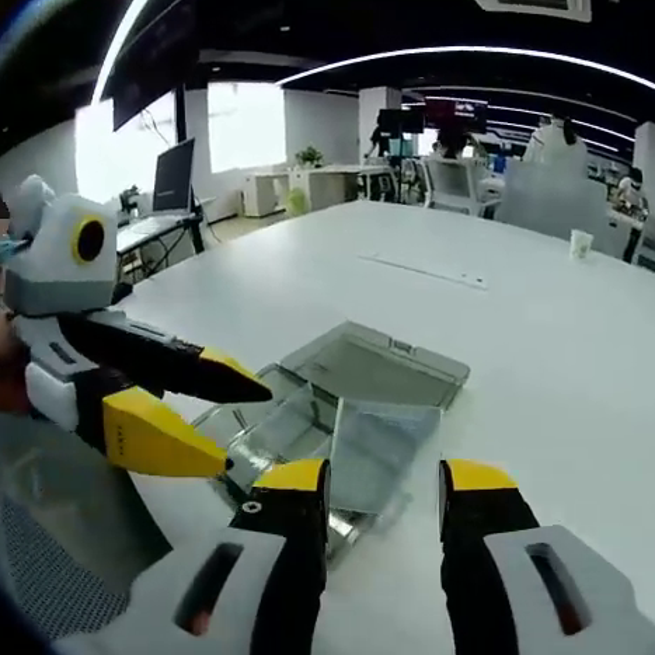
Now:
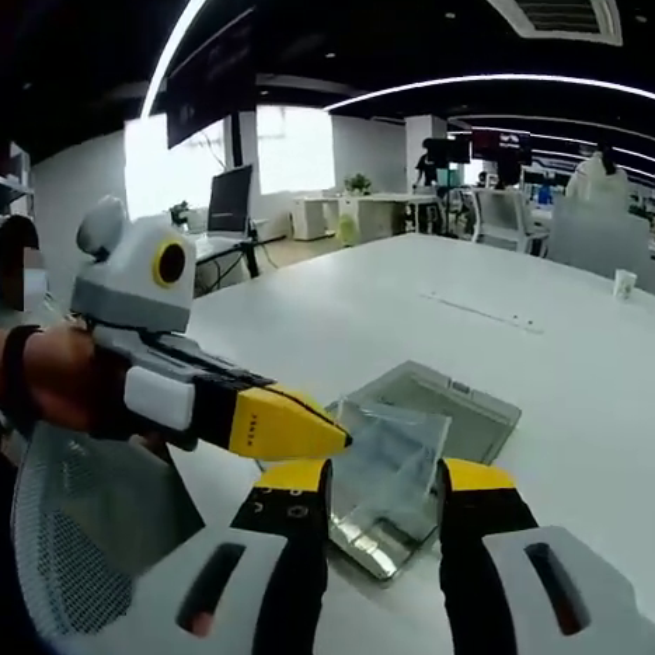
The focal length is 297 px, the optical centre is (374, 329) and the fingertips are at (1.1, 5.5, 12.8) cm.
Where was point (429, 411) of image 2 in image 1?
[368, 373]
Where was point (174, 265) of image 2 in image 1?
[93, 242]
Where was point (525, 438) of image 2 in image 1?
[476, 398]
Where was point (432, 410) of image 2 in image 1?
[371, 371]
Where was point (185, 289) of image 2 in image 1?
[108, 265]
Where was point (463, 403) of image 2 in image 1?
[405, 362]
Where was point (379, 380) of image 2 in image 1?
[314, 343]
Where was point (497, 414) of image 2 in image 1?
[442, 372]
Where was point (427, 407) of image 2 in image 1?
[364, 369]
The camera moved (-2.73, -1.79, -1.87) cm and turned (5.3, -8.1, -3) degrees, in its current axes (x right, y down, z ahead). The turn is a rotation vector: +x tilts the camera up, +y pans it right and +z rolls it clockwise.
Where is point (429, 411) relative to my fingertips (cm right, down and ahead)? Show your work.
Match in image 1: (368, 373)
Lens distortion: too large to triangulate
Estimated depth ≈ 32.2 cm
Right of the camera ≈ 6.3 cm
Down from the camera ≈ 9.2 cm
Offset = (right, down, depth) - fingertips = (6.3, 9.2, 32.2) - (1.1, 5.5, 12.8) = (5.2, 3.7, 19.4) cm
If I closed now, would that point be between the fingertips? no
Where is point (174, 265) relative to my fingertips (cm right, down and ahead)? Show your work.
Match in image 1: (93, 242)
Lens distortion: too large to triangulate
Estimated depth ≈ 14.0 cm
Right of the camera ≈ -11.5 cm
Down from the camera ≈ -3.7 cm
Offset = (right, down, depth) - fingertips = (-11.5, -3.7, 14.0) - (1.1, 5.5, 12.8) = (-12.6, -9.2, 1.2) cm
If I closed now, would that point be between the fingertips? no
